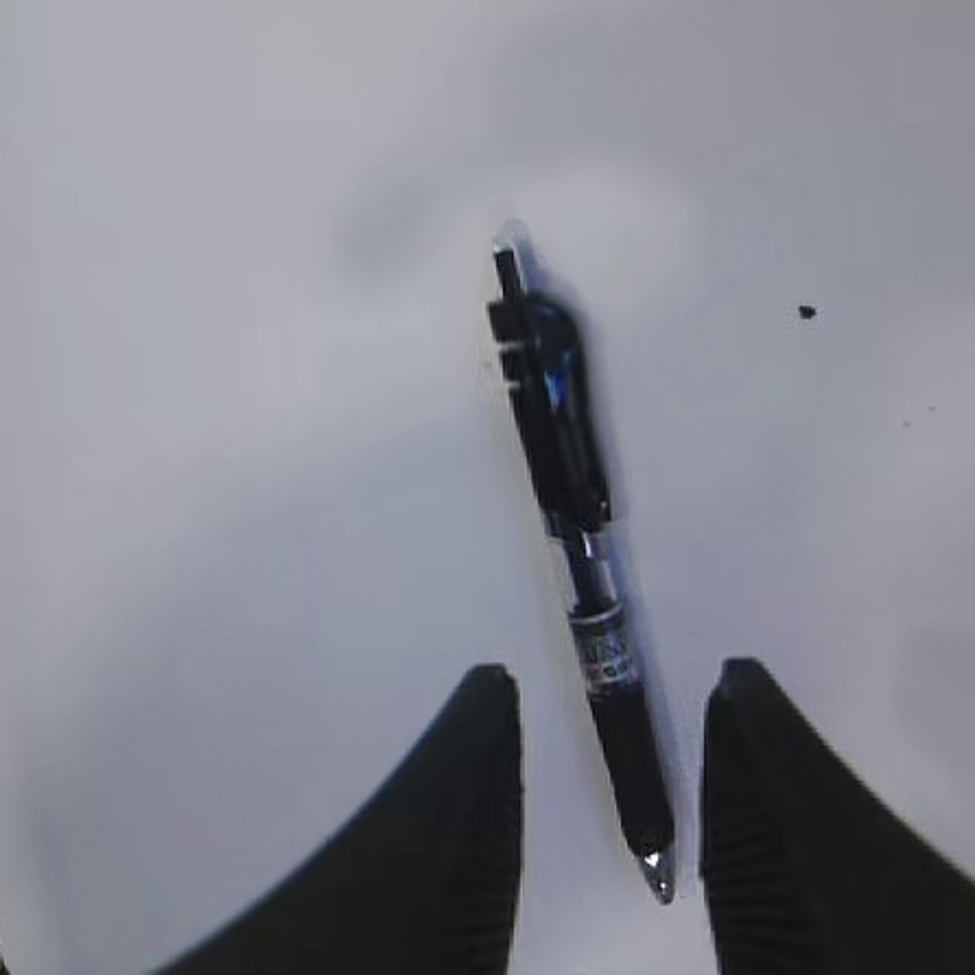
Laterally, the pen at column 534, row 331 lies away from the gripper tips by 0.011 meters to the left.
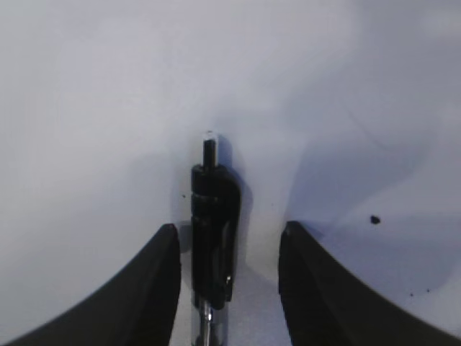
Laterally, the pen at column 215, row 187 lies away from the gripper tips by 0.004 meters to the left.
